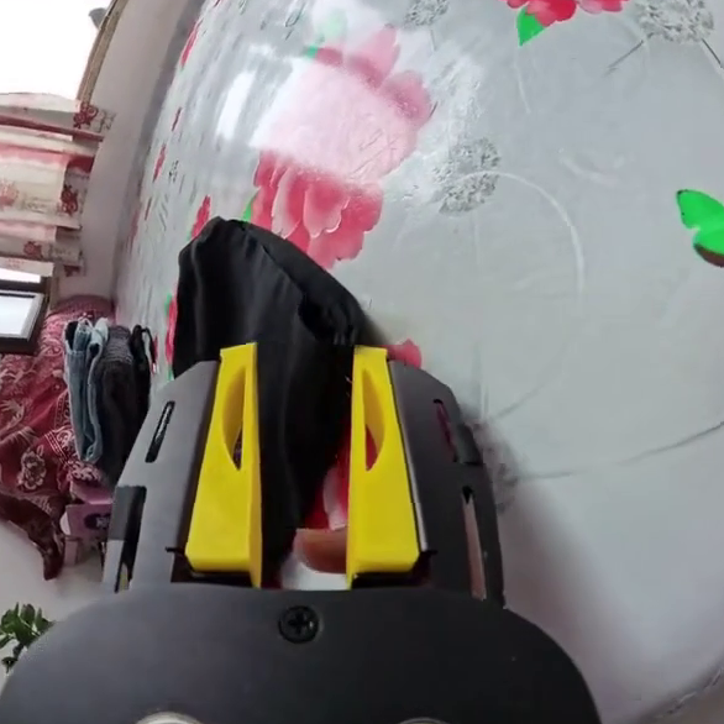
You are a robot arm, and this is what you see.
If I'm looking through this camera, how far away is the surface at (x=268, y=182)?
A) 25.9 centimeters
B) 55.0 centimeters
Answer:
A
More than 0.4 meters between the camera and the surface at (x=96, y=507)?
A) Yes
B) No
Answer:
A
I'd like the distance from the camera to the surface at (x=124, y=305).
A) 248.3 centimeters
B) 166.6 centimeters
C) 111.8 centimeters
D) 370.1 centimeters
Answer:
C
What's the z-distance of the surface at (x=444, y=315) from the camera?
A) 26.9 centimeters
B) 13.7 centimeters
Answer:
B
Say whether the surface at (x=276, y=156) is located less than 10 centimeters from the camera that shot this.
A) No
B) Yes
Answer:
A
